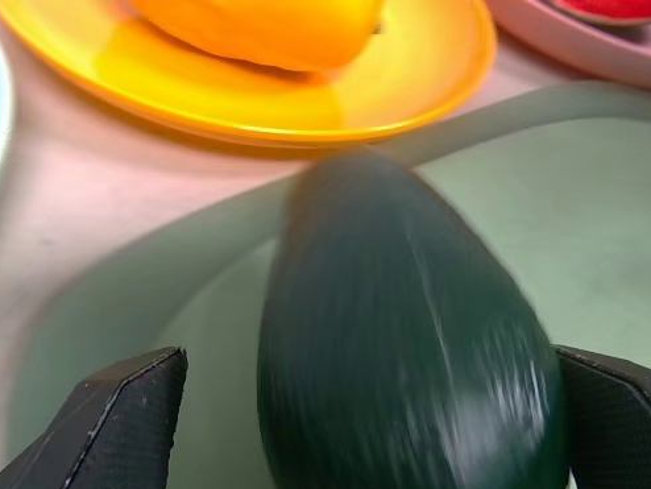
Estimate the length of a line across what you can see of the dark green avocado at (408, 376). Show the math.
Actual span ≈ 5.2 cm
Edge pixels: (257, 396), (556, 357)
Span in pixels = √((556 - 257)² + (396 - 357)²) = 302 px
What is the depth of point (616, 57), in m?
0.241
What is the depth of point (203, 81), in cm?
18.9
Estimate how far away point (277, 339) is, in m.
0.089
